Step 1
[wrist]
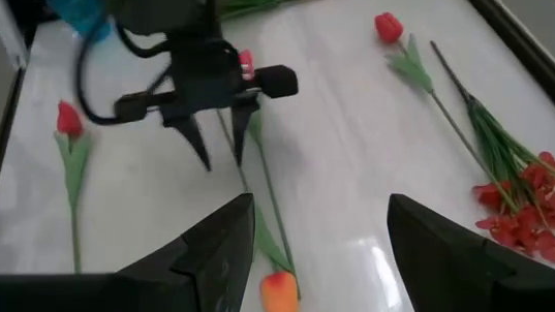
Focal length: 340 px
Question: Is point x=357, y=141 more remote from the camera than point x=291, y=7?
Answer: No

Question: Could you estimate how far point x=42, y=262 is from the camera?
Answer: 38.1 cm

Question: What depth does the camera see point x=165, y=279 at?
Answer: 5.7 cm

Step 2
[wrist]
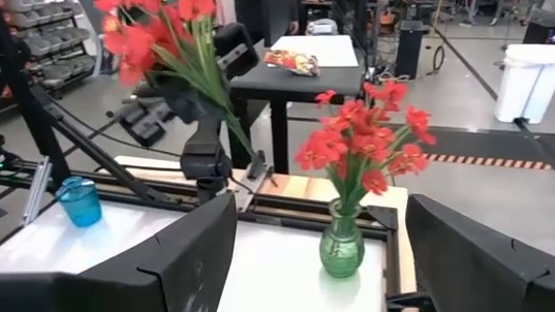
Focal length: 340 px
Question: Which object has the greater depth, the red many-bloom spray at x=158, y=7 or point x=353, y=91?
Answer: Point x=353, y=91

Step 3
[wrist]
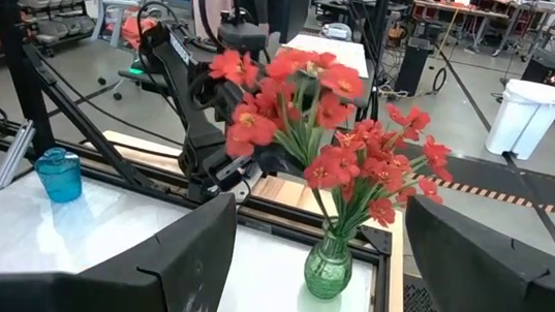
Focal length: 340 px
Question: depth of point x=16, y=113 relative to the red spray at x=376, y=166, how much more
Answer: 216.8 cm

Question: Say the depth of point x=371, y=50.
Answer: 125.9 cm

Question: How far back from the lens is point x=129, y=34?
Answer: 257.6 cm

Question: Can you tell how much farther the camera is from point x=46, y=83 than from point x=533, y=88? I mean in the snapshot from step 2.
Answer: 100.5 cm

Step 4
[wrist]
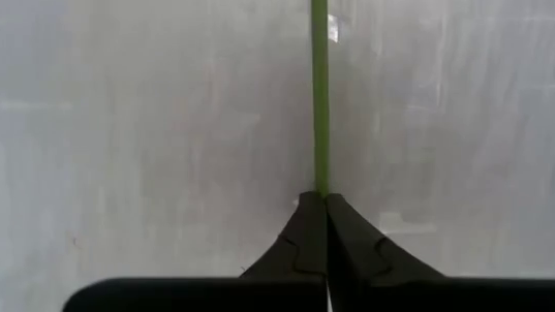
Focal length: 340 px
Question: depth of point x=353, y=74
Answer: 8.4 cm

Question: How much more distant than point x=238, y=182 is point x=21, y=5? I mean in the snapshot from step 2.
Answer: 264.4 cm

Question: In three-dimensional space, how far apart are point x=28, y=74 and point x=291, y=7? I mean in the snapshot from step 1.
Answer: 44.5 cm

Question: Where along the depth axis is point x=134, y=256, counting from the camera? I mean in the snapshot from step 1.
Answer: 37.1 cm

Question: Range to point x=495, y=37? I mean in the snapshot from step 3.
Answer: 574.2 cm

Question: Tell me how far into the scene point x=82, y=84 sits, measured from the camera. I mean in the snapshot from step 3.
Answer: 312.1 cm

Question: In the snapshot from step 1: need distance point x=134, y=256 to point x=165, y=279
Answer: 35.4 cm

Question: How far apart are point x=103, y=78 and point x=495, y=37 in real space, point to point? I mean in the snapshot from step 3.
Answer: 627.9 cm

